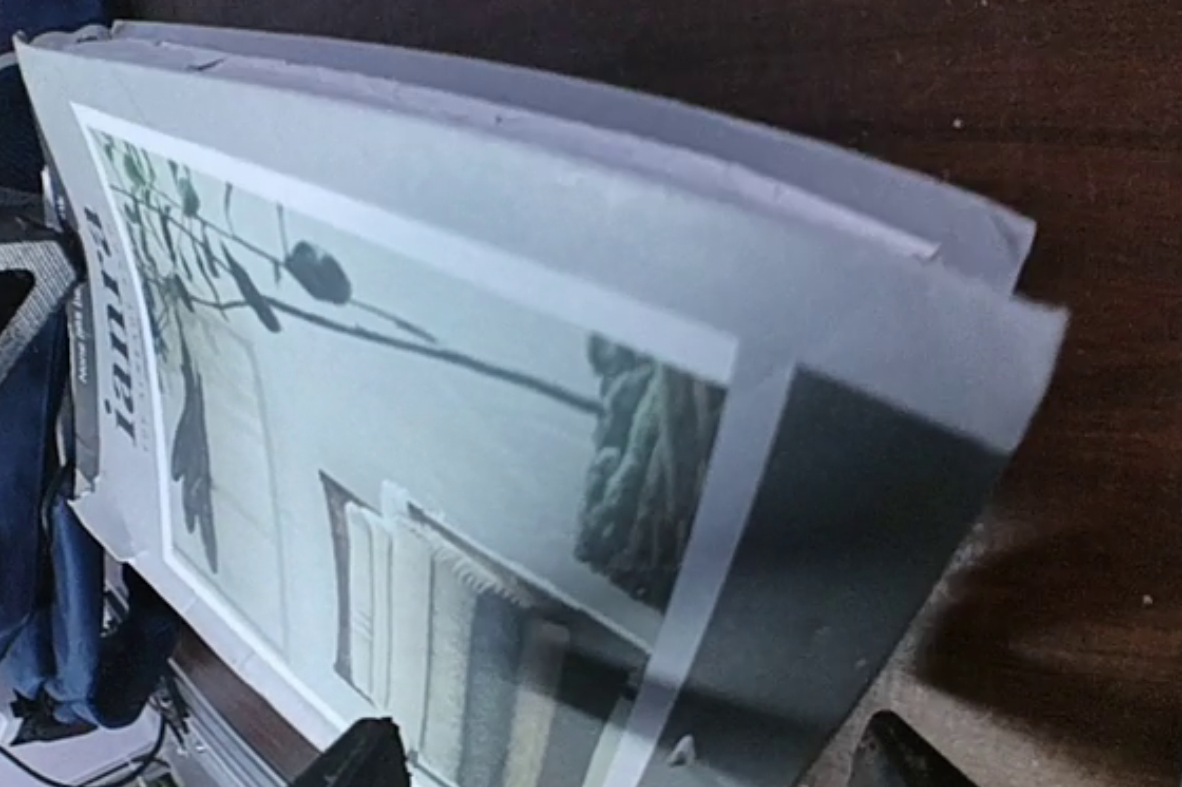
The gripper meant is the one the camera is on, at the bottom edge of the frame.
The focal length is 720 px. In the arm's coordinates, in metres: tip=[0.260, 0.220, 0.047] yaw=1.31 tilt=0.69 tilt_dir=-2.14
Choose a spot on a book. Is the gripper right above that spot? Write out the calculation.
Book: at (558, 423)
Going straight down, the gripper lands at: (749, 646)
Gap right in the image ≈ -0.006 m
Gap up in the image ≈ 0.050 m
Image right, in the arm's axes = (cos(yaw), sin(yaw)) = (cos(1.31), sin(1.31)) = (0.258, 0.966)
Image up, in the arm's axes = (-sin(yaw), cos(yaw)) = (-0.966, 0.258)
Move = gap right × image right + gap up × image up = -0.006 × (0.258, 0.966) + 0.050 × (-0.966, 0.258) = (-0.050, 0.007) m
Target = tip + move = (0.260, 0.220) + (-0.050, 0.007) = (0.210, 0.227) m
Distance to move = √((-0.050)² + 0.007²) = 0.050 m
Lined up (within 0.02 m)? 0.050 ≥ 0.02, so no
